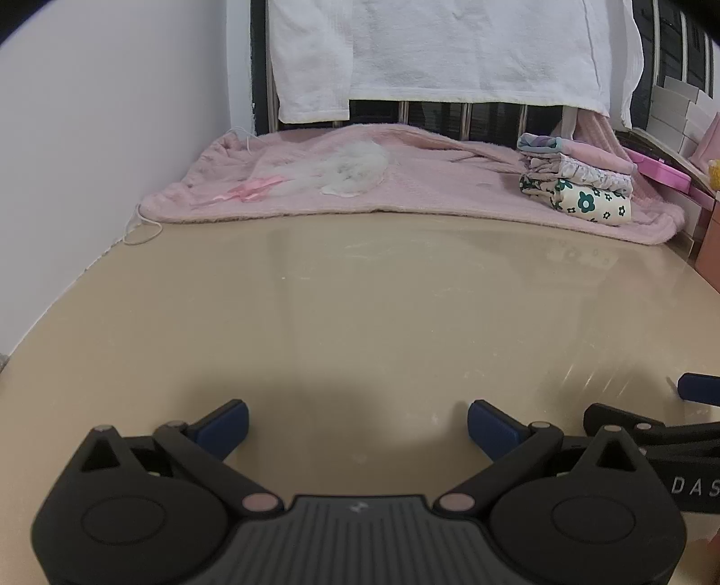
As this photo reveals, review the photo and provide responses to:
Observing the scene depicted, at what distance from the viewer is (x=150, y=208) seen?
0.372 m

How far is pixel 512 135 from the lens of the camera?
0.594 metres

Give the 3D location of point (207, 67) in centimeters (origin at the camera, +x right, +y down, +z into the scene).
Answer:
(-31.5, -52.8, 47.3)

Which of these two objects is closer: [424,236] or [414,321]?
[414,321]

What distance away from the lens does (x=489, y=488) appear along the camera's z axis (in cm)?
6.2

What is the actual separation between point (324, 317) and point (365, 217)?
0.179 metres

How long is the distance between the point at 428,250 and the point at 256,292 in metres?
0.157

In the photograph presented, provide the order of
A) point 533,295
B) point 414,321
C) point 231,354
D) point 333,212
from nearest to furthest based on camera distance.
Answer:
point 231,354
point 414,321
point 533,295
point 333,212

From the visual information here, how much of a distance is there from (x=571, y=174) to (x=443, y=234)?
219 millimetres

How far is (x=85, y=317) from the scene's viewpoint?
0.218 m

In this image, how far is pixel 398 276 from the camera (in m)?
0.259

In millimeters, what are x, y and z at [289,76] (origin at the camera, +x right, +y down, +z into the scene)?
(-126, -435, 454)

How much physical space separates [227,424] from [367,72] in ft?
2.007

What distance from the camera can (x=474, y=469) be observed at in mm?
134

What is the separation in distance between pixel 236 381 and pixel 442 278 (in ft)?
0.562

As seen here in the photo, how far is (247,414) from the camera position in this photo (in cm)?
13.9

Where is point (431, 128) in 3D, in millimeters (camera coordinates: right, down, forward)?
(147, -414, 601)

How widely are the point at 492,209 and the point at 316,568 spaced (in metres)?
0.408

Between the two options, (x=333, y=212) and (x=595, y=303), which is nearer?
(x=595, y=303)

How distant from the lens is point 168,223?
0.366m

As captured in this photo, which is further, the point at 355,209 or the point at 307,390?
the point at 355,209

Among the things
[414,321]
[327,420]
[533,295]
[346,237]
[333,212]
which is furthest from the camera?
[333,212]

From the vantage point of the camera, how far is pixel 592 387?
16.8 centimetres
